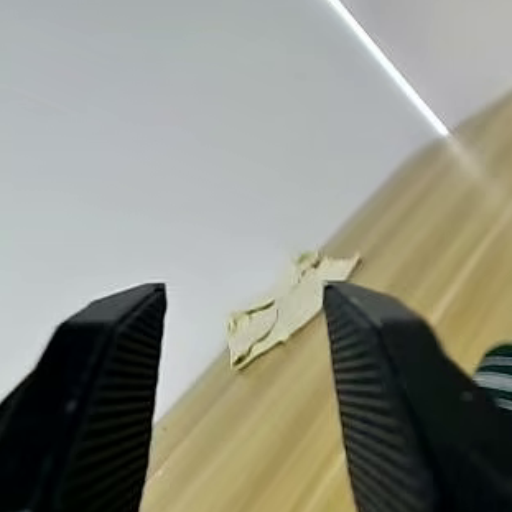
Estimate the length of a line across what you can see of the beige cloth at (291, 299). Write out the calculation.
Actual size ≈ 21.9 cm
Edges: (231, 351), (339, 258)
Apparent size = sqrt((339 - 231)^2 + (351 - 258)^2) = 143 px
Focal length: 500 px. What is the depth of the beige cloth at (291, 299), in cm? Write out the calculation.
Distance from the camera = focal length * actual size / apparent size = 500 * 21.9 / 143 = 76.6 cm
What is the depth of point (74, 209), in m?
0.698
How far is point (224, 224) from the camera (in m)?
0.789
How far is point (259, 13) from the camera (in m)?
0.888
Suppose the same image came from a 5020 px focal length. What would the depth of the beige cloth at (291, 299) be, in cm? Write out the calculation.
Distance from the camera = focal length * actual size / apparent size = 5020 * 21.9 / 143 = 768.8 cm
